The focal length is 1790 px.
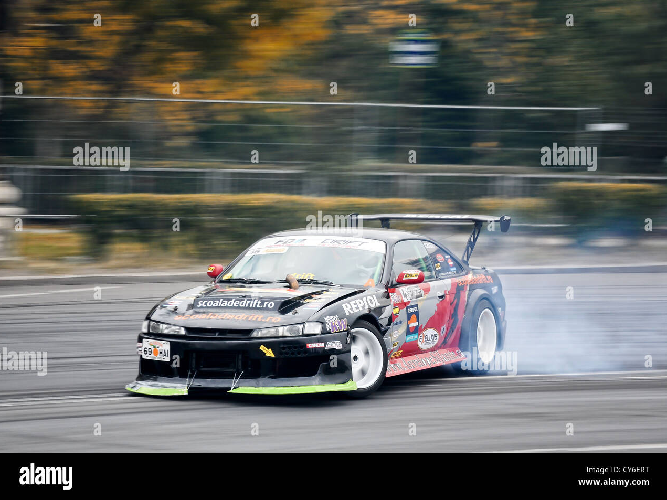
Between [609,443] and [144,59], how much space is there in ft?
90.5

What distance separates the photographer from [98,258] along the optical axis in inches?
1294

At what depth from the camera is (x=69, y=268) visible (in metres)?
31.8

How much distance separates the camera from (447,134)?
39155 mm

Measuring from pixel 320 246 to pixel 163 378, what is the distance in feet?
9.31

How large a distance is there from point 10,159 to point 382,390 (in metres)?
20.2

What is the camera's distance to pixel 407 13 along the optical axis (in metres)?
45.4

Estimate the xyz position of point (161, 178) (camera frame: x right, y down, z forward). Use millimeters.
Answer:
(-3370, -1412, 35095)

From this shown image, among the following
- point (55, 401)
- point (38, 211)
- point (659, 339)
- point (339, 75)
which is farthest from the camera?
point (339, 75)

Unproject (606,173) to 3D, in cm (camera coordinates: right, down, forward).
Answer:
(584, -163, 3825)

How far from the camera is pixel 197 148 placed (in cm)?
3588

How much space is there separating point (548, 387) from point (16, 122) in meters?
21.2

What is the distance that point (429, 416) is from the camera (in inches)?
540

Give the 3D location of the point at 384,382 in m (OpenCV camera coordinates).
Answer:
(0.48, 1.22, 16.53)

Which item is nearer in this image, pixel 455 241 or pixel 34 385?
pixel 34 385

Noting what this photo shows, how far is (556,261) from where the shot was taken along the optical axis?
35.0 metres

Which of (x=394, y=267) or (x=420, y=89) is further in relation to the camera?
(x=420, y=89)

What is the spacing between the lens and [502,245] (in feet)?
117

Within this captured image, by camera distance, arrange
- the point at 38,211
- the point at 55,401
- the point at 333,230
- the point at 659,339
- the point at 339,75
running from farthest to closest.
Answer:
1. the point at 339,75
2. the point at 38,211
3. the point at 659,339
4. the point at 333,230
5. the point at 55,401

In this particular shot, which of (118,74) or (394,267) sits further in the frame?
(118,74)

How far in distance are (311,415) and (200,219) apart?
2096 cm

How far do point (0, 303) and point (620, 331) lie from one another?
879 cm

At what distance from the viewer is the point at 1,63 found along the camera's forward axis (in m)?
36.8
